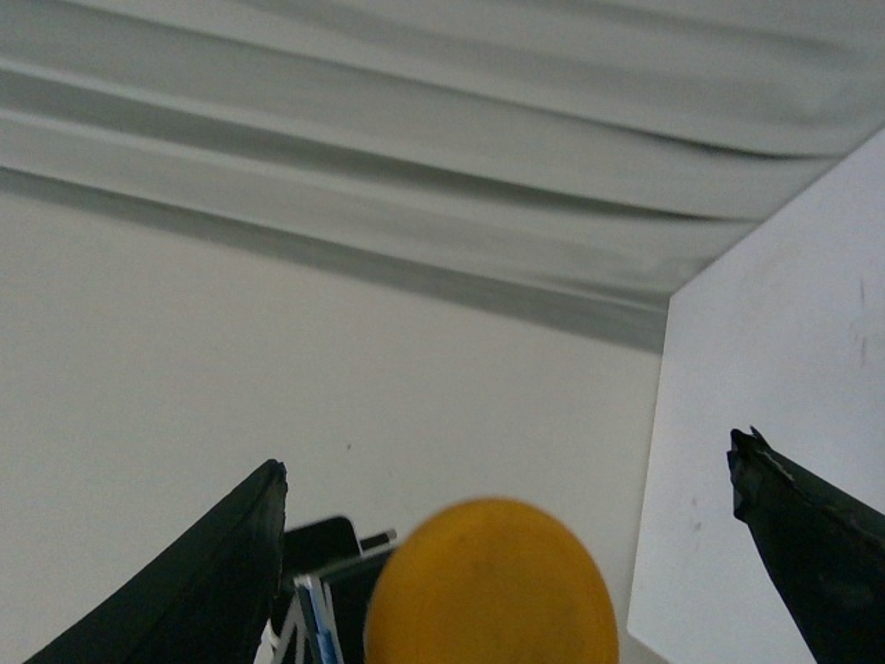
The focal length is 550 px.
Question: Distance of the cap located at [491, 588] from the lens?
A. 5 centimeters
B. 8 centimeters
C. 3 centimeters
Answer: B

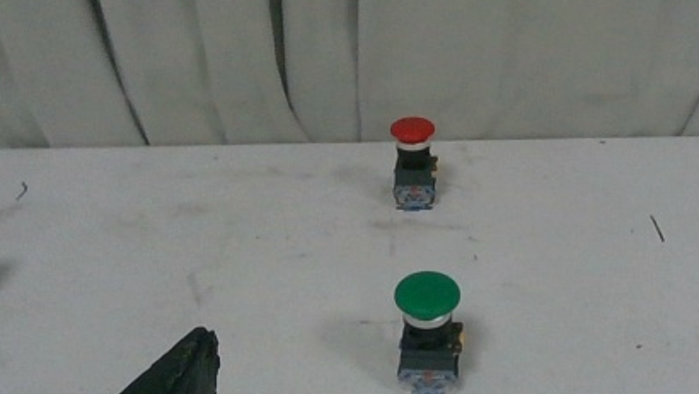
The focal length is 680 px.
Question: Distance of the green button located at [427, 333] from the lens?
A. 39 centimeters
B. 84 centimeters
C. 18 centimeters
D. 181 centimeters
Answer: A

